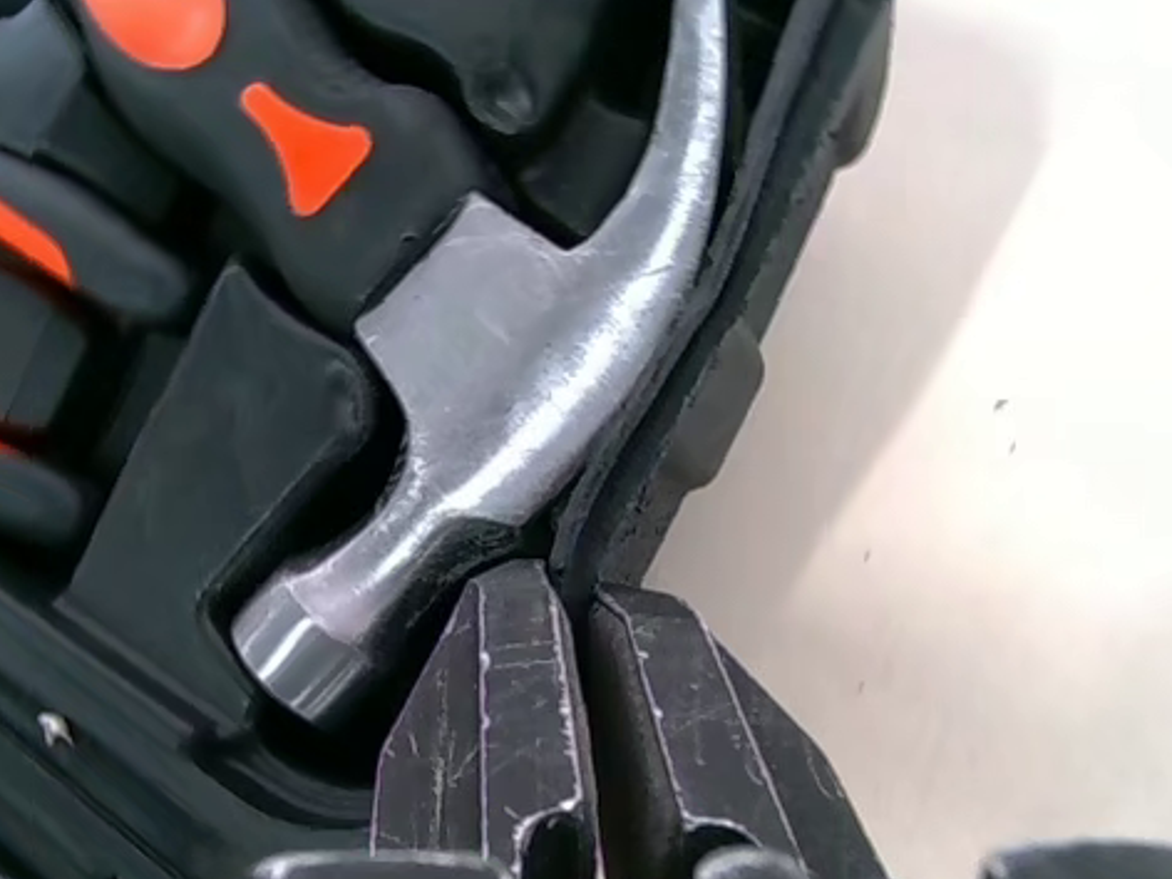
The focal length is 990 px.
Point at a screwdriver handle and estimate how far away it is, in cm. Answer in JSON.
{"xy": [341, 167], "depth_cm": 12.3}
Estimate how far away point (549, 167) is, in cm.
12.1
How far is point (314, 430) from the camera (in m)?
0.123
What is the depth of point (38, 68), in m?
0.143
